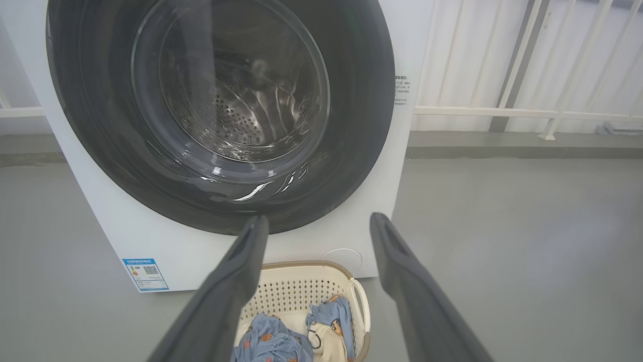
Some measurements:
The spot at pixel (137, 167) appears at a camera distance of 0.402m.
Depth-wise, of the spot at pixel (253, 156) and the door at (353, 123), the nearer is the door at (353, 123).
The distance between the camera and the spot at pixel (132, 329) comes out to 0.531m.
The spot at pixel (162, 86) lies at roughly 0.400m from the camera.
In this image, the depth of the spot at pixel (243, 165) is roughly 0.485m.
The spot at pixel (421, 333) appears at a camera distance of 0.066m.
Relative to the camera, the spot at pixel (71, 42) sits at a depth of 0.309m.
